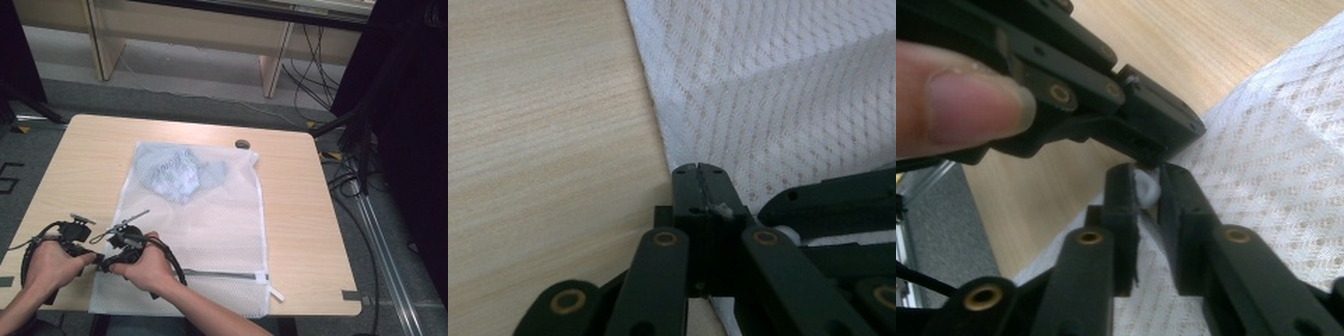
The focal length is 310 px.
Looking through the camera, the spot at pixel [1024, 150] is about 8 centimeters away.
The scene depth at the spot at pixel [945, 241] is 103 centimeters.
Between the spot at pixel [1330, 161] and the spot at pixel [1225, 41], the greater distance from the camera belongs to the spot at pixel [1225, 41].
The spot at pixel [945, 241] lies at a distance from the spot at pixel [1330, 161] of about 117 centimeters.
The real-world distance between the spot at pixel [1138, 147] and the spot at pixel [1035, 207] is approximately 8 centimeters.
Out of the spot at pixel [1035, 207] and the spot at pixel [1138, 147], the one further from the camera is the spot at pixel [1035, 207].
The distance between the lens and the spot at pixel [1242, 87] is 12 centimeters.
